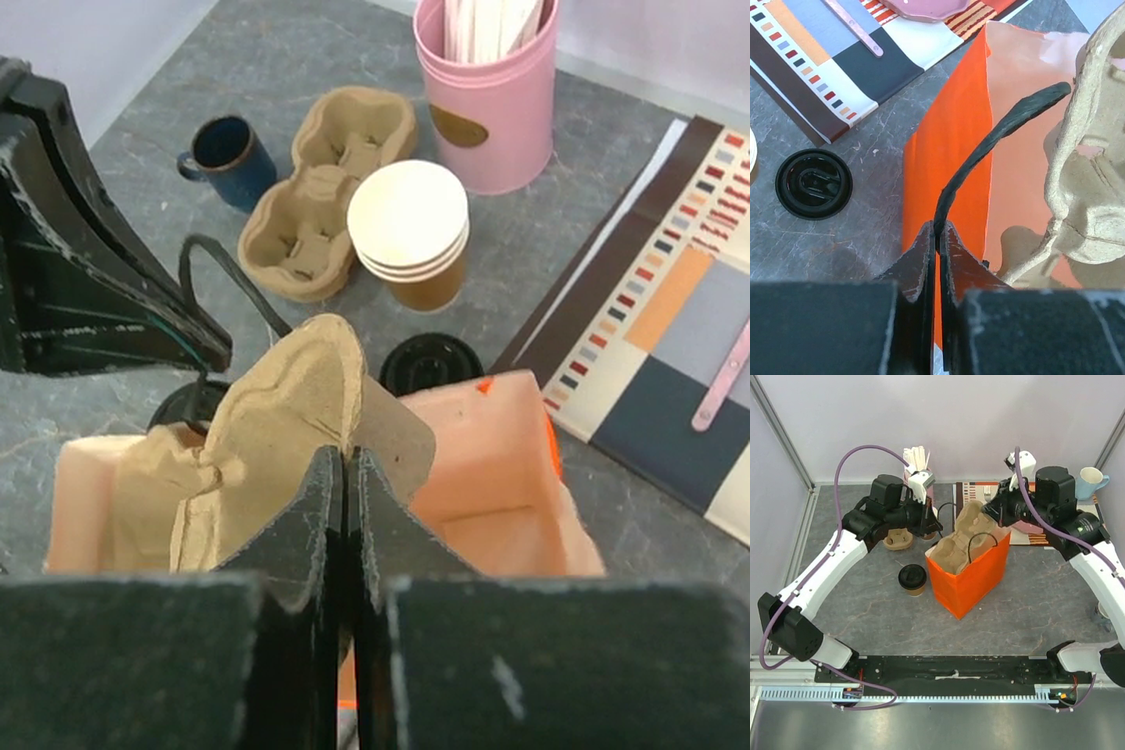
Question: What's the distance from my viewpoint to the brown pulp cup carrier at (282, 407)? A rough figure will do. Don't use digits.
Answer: Eight inches.

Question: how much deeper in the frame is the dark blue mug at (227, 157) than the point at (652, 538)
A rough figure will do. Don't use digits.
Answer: Six inches.

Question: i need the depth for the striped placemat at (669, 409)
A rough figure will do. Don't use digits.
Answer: Nineteen inches.

